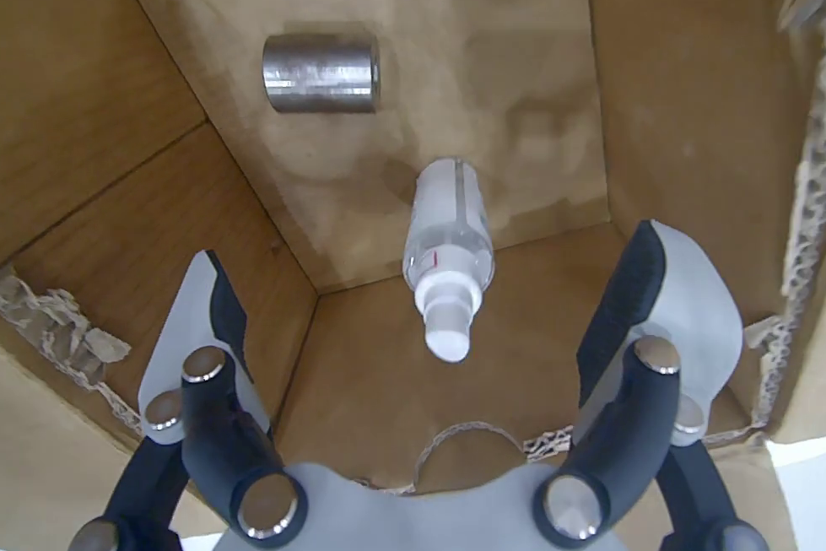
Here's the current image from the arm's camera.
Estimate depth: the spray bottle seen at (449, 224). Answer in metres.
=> approx. 0.180m
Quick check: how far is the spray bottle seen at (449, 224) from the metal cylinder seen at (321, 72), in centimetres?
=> approx. 9.5cm
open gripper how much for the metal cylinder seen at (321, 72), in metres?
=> approx. 0.039m
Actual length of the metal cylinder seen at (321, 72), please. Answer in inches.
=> approx. 2.2in
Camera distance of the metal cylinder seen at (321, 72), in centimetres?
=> approx. 19.1cm
